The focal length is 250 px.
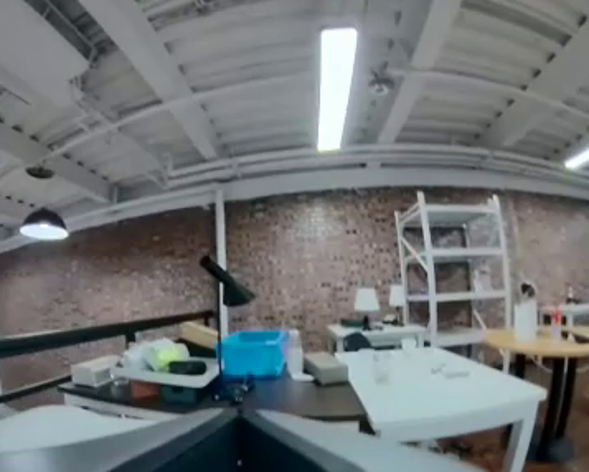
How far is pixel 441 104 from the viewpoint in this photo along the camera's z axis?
8.519ft

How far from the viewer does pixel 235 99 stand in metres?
2.355

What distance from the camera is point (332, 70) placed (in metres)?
1.466

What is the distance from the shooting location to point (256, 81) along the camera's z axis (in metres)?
1.782

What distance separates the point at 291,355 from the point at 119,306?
314.2cm

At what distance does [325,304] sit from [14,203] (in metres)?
5.359

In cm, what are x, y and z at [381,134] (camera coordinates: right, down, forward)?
(91.4, -105.5, 259.5)

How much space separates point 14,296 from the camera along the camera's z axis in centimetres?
295.7

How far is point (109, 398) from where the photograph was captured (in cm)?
61.0

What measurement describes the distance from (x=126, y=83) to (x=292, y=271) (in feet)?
8.409

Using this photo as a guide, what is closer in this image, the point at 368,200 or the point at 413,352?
the point at 413,352

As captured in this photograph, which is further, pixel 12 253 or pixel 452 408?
pixel 12 253

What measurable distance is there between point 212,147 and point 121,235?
197.9cm

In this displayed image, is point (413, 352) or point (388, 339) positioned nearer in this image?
point (413, 352)

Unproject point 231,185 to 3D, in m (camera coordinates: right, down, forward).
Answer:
(-0.796, -0.675, 3.215)

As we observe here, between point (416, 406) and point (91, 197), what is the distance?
13.547ft

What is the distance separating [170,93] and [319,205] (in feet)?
6.625

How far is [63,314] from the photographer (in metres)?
2.853

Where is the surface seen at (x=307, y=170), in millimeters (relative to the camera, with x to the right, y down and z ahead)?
(176, -825, 3238)

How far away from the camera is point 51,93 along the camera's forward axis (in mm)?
1225

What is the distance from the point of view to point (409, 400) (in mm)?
648

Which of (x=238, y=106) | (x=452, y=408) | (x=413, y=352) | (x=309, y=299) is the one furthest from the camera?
(x=309, y=299)

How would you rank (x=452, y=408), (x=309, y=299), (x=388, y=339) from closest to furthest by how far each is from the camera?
(x=452, y=408) < (x=388, y=339) < (x=309, y=299)
